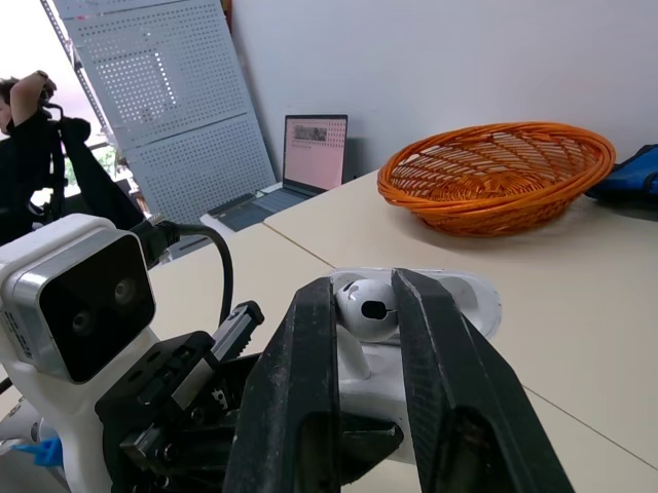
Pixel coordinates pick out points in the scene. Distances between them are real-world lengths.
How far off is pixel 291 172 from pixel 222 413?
1.151 m

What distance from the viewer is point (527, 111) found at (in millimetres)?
642

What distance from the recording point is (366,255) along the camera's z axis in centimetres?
53.3

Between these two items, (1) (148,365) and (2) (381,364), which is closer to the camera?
(2) (381,364)

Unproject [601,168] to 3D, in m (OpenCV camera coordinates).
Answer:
(0.302, -0.087, 0.441)

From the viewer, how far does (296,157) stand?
4.045 feet

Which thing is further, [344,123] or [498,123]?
[344,123]

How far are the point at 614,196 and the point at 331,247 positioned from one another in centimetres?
36.1

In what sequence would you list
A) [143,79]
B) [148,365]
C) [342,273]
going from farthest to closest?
[143,79], [148,365], [342,273]

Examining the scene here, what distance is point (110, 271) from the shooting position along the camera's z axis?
0.466 ft

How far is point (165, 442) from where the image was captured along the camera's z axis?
133mm

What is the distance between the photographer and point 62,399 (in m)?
0.137

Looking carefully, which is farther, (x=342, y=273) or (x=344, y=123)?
(x=344, y=123)

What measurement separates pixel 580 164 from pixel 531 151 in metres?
0.091

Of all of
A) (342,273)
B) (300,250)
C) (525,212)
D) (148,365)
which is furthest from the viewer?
(300,250)

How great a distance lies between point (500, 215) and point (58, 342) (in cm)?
43.0

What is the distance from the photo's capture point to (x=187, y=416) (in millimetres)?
144

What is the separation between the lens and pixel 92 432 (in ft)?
0.466

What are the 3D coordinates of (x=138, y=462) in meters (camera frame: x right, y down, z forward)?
(-0.065, 0.073, 0.132)

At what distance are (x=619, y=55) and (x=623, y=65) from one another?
1.3 cm

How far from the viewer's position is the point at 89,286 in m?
0.134

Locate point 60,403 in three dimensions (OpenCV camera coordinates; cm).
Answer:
(-9.4, 5.4, 13.6)

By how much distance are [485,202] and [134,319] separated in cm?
38.1
